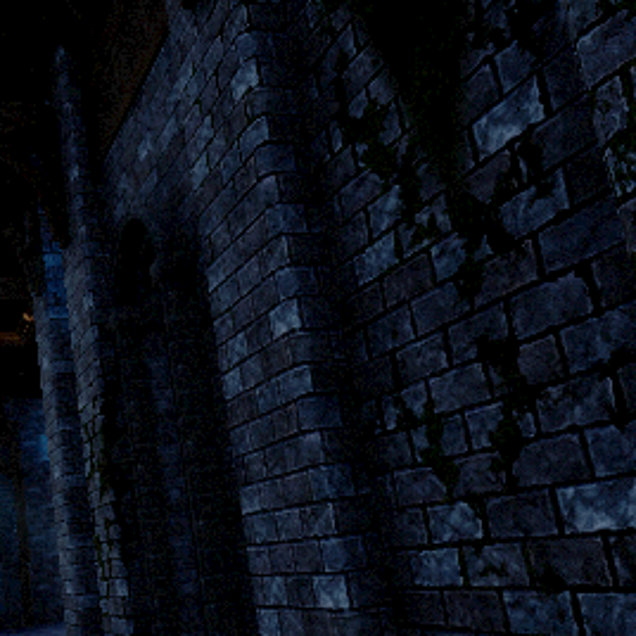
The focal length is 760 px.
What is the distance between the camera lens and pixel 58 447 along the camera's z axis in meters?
9.17

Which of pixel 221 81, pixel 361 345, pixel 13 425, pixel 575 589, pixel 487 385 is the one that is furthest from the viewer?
pixel 13 425

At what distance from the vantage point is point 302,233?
444 centimetres

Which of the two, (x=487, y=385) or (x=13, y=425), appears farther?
(x=13, y=425)

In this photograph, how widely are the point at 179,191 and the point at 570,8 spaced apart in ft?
13.3

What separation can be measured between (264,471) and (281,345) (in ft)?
2.56

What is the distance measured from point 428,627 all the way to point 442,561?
0.37 metres

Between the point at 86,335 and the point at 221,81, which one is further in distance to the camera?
the point at 86,335

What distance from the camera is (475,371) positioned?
11.5 ft

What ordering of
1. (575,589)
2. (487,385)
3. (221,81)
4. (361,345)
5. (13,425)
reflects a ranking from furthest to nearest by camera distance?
(13,425) > (221,81) > (361,345) > (487,385) > (575,589)

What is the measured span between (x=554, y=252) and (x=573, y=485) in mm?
879

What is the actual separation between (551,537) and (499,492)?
11.6 inches

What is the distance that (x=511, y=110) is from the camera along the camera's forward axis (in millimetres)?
3362

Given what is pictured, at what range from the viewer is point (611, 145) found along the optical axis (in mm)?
2627

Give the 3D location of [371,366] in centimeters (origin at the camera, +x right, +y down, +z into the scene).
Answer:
(25, 27, 412)

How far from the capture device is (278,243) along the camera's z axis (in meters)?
4.38

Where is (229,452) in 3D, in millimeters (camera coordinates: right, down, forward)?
(-665, 998, 5562)

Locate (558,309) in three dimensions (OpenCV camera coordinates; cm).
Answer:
(87, -1, 315)

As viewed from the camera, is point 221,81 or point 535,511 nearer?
point 535,511

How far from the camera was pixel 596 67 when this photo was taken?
2.68 m

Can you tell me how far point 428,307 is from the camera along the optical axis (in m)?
3.76

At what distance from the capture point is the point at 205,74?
16.9 ft

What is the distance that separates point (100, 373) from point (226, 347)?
3096 millimetres
